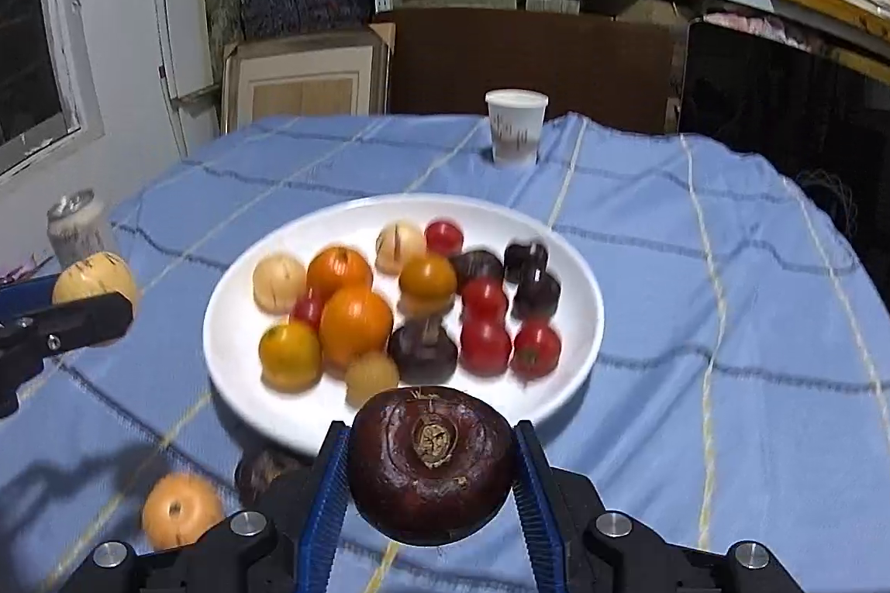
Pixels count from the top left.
If you ran a tape measure from the lens to each object, which of the red tomato at pixel column 536, row 349 or the chestnut at pixel column 432, row 455 would give the larger reading? Return JSON.
=> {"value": "the red tomato"}
Reading the image from its top edge downward, does the chestnut at pixel column 432, row 455 come after the red tomato at pixel column 536, row 349? Return JSON.
=> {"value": "yes"}
Using screen coordinates where y increases downward, is the dy needed to move a cursor from the paper cup at pixel column 518, row 112 to the chestnut at pixel column 432, row 455 positive or negative? Return JSON.
=> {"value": "positive"}
